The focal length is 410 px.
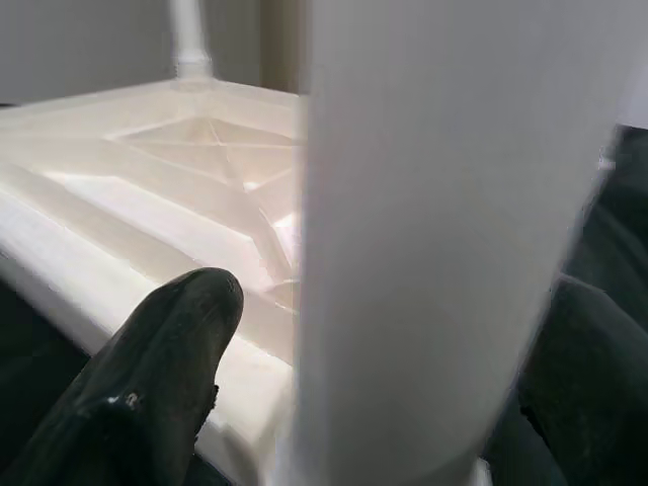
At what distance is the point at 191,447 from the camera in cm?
7.1

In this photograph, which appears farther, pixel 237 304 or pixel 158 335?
pixel 237 304

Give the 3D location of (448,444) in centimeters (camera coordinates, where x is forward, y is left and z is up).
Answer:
(7.5, -2.3, -3.9)

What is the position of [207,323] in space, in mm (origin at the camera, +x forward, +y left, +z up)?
(77, 22, -16)

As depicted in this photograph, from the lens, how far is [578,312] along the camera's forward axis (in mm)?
69

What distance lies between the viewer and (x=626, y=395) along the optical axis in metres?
0.061

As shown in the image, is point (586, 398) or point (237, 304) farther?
point (237, 304)

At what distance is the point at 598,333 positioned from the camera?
66 millimetres

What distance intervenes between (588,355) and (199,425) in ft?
0.229

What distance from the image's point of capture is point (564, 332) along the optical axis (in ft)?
0.230

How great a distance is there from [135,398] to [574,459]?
7.0cm

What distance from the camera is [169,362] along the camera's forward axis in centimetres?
6.3

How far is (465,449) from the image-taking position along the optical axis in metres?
0.078

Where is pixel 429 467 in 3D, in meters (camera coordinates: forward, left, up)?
(0.076, -0.020, -0.043)

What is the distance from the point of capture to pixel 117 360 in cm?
6.1

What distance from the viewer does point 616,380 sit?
0.063m

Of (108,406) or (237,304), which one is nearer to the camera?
(108,406)
